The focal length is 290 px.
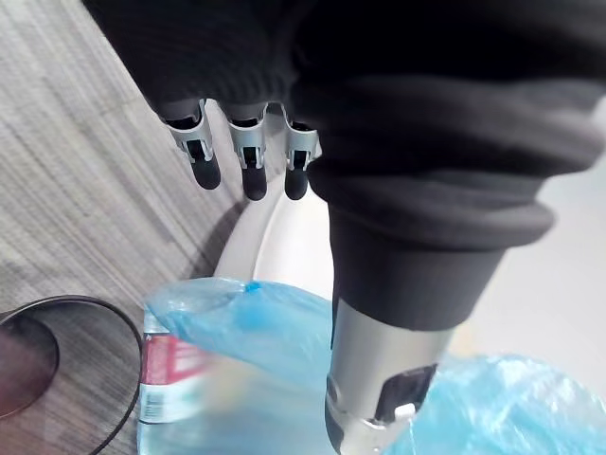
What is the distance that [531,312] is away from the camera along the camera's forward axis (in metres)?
1.013

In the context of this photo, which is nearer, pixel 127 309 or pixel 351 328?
pixel 351 328

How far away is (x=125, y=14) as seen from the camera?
0.065m

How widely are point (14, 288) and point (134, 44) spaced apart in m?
0.620

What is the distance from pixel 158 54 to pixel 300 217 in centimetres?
59.5

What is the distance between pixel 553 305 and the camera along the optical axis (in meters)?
0.995

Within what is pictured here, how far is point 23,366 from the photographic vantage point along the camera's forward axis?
47.7 cm

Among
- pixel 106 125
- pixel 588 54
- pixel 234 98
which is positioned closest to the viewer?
pixel 588 54

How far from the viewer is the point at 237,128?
15.6 cm

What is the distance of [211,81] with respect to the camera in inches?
3.35

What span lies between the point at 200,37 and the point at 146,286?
0.713 meters

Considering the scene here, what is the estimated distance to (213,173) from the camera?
0.187 m

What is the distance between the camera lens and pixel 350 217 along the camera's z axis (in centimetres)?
6.3

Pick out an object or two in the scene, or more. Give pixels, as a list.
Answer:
- clear bottle (167, 383)

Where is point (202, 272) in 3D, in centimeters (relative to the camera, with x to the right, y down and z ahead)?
(-30.6, 10.2, 81.1)

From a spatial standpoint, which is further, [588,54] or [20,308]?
[20,308]

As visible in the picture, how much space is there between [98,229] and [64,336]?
0.684ft

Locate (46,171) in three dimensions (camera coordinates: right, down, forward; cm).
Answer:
(-48.2, -12.0, 52.2)
